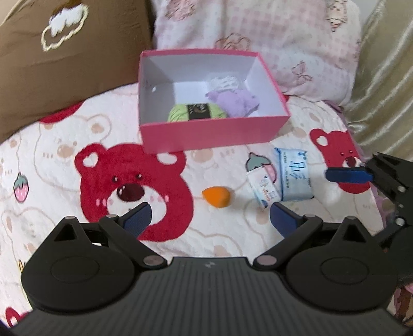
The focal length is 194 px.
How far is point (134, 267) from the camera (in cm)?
5.2
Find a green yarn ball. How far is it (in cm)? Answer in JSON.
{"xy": [196, 112], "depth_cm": 35.5}
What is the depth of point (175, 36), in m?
0.39
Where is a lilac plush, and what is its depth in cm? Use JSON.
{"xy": [236, 103], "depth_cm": 43.2}
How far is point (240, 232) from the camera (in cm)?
34.7
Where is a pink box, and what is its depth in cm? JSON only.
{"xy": [212, 134], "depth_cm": 35.9}
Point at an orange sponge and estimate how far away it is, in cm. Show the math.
Pixel: (216, 197)
Edges: (202, 197), (231, 197)
Size in pixels = 231 - 202 = 29 px
Physical size ≈ 5.4 cm
Distance from the camera = focal length * physical size / size in pixels = 194 * 5.4 / 29 = 36.1 cm
